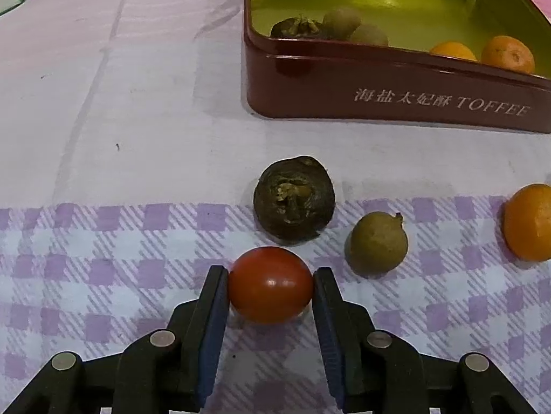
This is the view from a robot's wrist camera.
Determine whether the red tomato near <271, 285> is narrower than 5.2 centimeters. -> Yes.
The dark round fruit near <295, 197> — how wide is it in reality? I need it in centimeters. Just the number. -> 3.4
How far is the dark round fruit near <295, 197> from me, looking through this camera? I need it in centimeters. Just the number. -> 13.1
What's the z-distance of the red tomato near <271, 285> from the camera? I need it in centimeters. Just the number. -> 10.5
